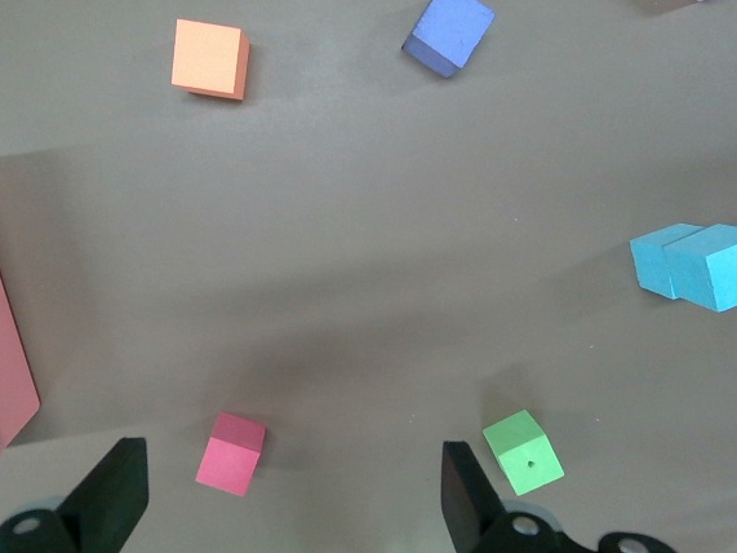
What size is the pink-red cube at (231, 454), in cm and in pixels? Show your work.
True span ≈ 8.0 cm
Opposite edges: (220, 488), (244, 419)
Apparent span = √((244 − 220)² + (488 − 419)²) = 73 px
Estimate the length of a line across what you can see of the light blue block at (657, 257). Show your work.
True span ≈ 7.4 cm
Opposite edges: (646, 288), (669, 226)
Apparent span = √((669 − 646)² + (288 − 226)²) = 66 px
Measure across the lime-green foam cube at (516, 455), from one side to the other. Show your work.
True span ≈ 6.0 cm
Opposite edges: (500, 464), (547, 440)
Apparent span = √((547 − 500)² + (464 − 440)²) = 53 px
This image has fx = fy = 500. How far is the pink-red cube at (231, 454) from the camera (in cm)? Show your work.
Depth = focal length × true span / apparent span = 500 × 8.0 / 73 = 54.8 cm
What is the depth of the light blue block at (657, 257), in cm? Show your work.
Depth = focal length × true span / apparent span = 500 × 7.4 / 66 = 56.1 cm
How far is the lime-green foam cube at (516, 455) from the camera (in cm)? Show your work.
Depth = focal length × true span / apparent span = 500 × 6.0 / 53 = 56.6 cm
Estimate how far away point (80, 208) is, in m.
0.556
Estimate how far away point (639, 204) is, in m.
0.573
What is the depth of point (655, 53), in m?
0.542
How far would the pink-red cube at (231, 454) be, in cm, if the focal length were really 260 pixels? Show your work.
Depth = focal length × true span / apparent span = 260 × 8.0 / 73 = 28.5 cm
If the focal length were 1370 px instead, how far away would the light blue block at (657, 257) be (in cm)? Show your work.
Depth = focal length × true span / apparent span = 1370 × 7.4 / 66 = 153.6 cm
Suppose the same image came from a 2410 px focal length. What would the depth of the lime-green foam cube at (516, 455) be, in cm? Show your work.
Depth = focal length × true span / apparent span = 2410 × 6.0 / 53 = 272.8 cm
